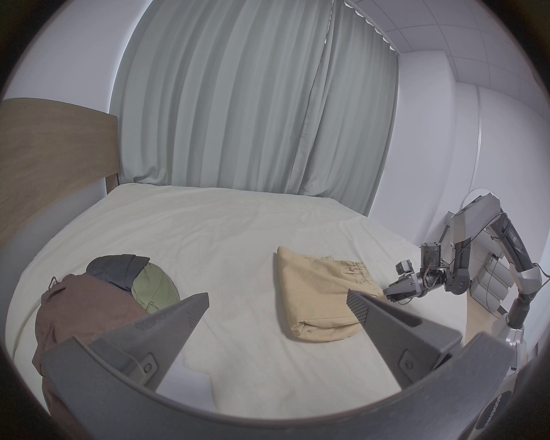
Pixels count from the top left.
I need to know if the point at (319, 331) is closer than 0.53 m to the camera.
Yep.
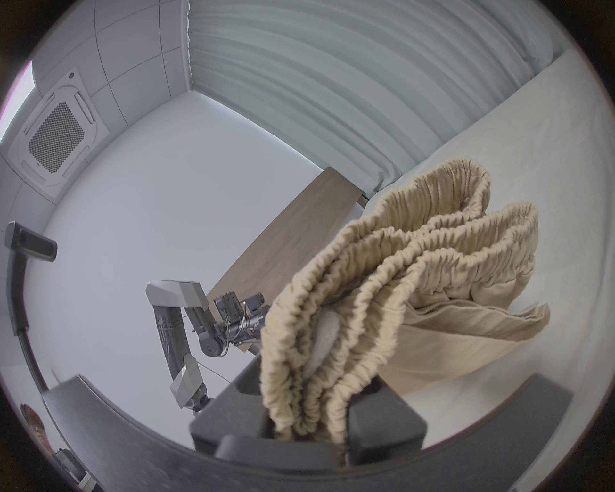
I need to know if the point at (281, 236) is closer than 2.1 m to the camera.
Yep.
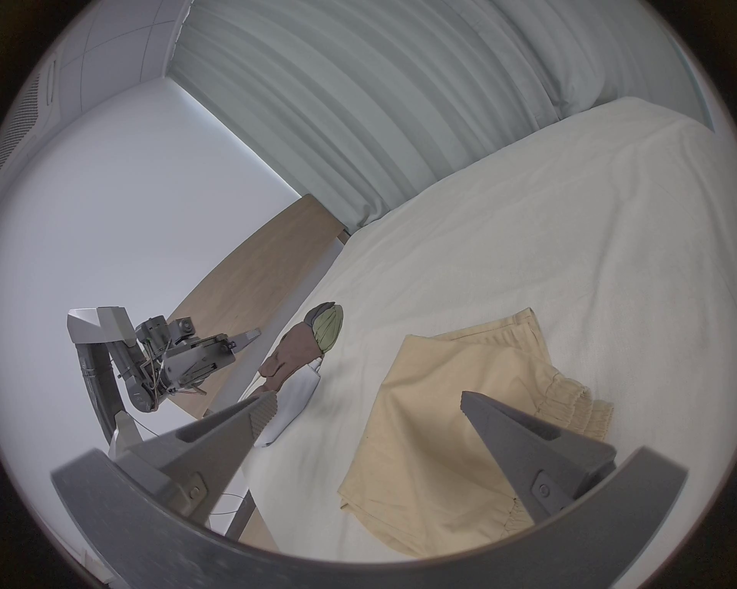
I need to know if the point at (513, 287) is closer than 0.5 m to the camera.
Yep.
